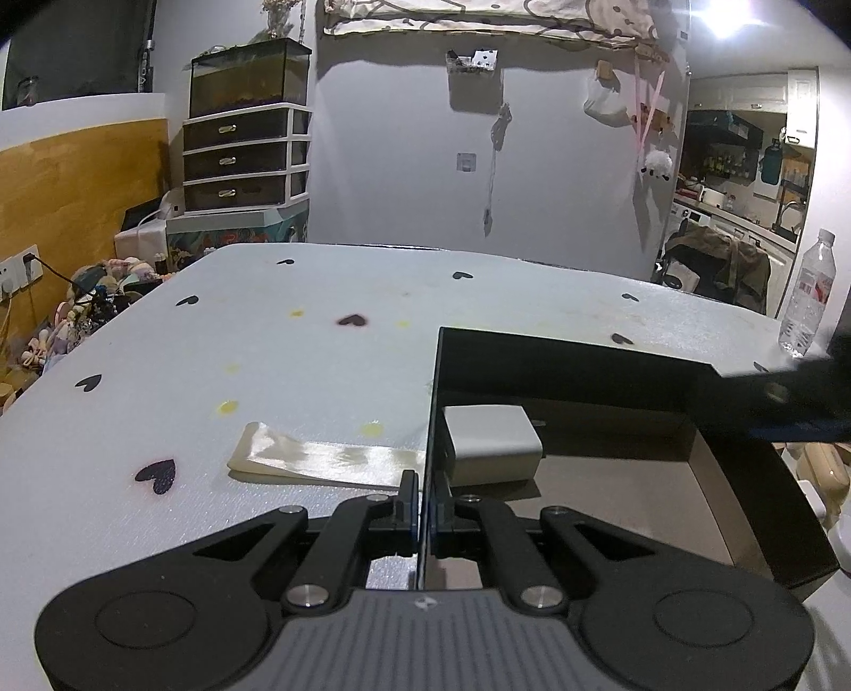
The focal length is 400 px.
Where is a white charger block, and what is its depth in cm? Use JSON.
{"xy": [494, 445], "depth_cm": 20.5}
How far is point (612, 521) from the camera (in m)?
0.20
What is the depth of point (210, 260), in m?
0.53
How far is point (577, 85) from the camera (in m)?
0.82
